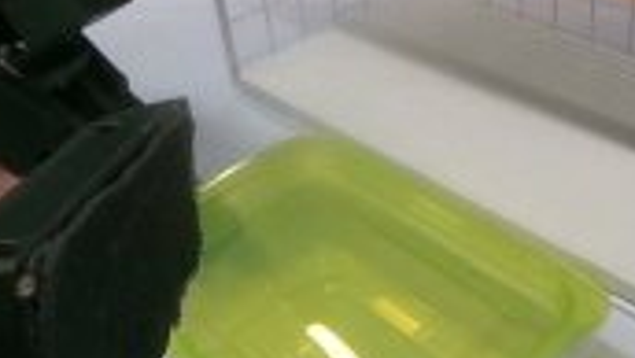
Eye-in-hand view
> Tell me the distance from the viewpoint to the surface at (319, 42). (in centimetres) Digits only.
48.0
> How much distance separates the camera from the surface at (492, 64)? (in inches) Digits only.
17.2
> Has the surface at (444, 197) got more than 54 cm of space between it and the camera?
nope
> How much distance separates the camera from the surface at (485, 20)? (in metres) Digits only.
0.478
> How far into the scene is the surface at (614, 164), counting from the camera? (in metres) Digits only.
0.353
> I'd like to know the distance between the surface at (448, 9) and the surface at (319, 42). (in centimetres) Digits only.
8.7
